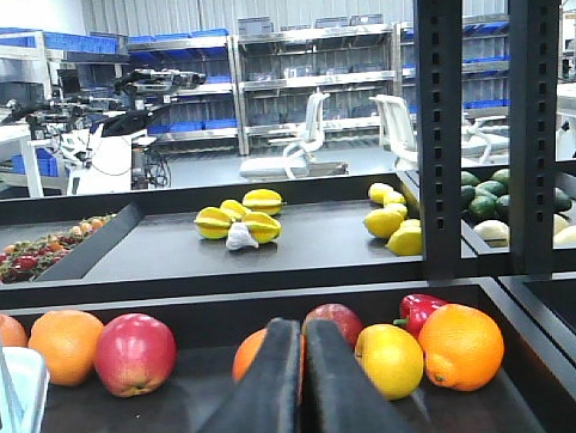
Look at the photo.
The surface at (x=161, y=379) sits 72 cm from the camera.
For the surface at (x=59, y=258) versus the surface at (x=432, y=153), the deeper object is the surface at (x=59, y=258).
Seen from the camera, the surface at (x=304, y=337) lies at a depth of 11 cm.
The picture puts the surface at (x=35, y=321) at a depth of 84 cm.
